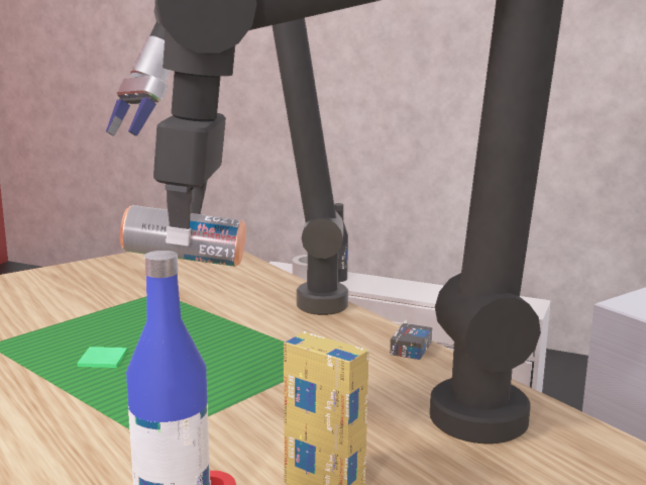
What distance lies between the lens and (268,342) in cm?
130.8

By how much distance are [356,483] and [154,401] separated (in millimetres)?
264

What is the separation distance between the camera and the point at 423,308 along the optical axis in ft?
7.44

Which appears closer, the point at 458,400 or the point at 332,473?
the point at 332,473

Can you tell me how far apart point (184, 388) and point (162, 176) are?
0.22 metres

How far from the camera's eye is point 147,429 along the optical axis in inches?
29.92

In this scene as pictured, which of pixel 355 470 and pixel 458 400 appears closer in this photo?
pixel 355 470

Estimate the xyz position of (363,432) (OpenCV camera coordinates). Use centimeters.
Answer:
(4.4, 20.6, 88.3)

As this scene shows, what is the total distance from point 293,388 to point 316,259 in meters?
0.54

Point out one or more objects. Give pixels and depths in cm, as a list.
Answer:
- box (324, 411): 86.6 cm
- bottle (167, 388): 74.6 cm
- can (203, 240): 89.0 cm

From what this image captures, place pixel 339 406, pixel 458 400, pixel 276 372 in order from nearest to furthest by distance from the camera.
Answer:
1. pixel 339 406
2. pixel 458 400
3. pixel 276 372

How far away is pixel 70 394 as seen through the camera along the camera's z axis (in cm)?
112.6

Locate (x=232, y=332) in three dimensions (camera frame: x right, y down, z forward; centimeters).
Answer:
(-14.9, 14.9, 134.1)

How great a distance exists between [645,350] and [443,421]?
1056 millimetres

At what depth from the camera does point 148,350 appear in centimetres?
75.1

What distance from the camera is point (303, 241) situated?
4.561ft

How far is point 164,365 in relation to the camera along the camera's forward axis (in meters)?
0.75

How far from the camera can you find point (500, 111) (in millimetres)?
934
